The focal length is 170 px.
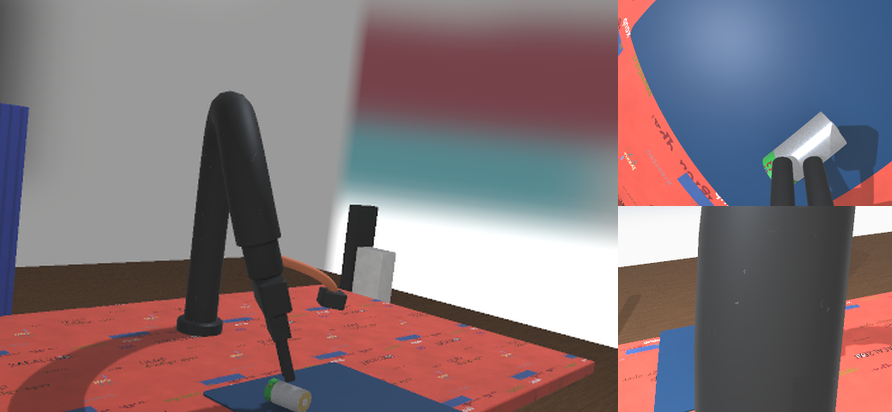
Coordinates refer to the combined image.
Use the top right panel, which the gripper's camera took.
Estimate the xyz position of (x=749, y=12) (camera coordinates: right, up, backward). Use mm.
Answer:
(-8, 83, -143)

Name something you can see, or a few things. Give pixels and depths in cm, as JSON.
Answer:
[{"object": "battery", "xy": [808, 145], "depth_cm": 11.2}]

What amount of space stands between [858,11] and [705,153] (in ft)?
0.67

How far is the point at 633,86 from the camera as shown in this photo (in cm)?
18.0

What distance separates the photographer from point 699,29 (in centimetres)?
15.3

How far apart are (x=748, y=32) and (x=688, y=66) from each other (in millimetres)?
66

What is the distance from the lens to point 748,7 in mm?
142

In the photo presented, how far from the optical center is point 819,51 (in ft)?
0.44

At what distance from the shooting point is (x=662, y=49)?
163mm

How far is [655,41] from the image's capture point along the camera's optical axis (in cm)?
16.5

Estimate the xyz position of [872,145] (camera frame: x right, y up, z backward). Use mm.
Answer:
(110, -40, -130)

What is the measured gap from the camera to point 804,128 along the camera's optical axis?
0.12 metres

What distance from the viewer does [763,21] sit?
14.1 centimetres
